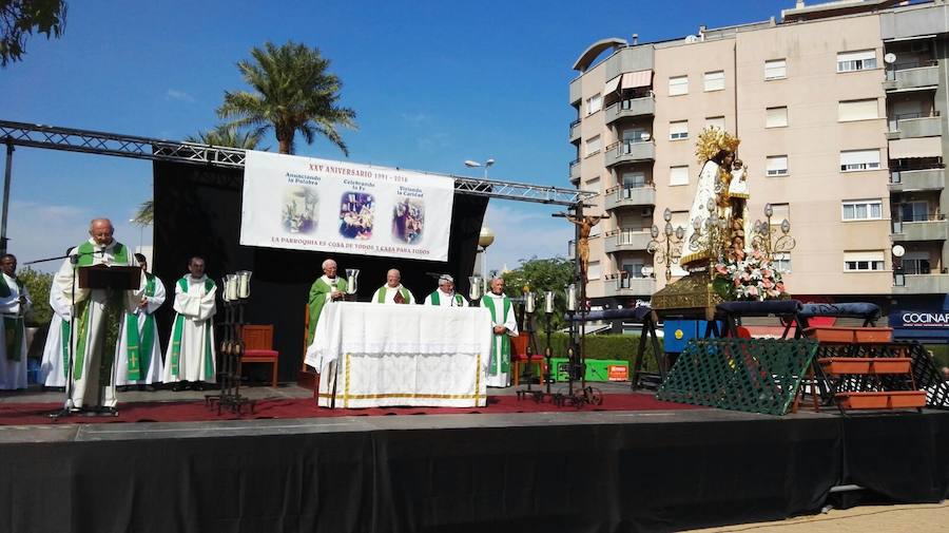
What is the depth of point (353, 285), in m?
8.406
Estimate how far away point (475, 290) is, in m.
9.328
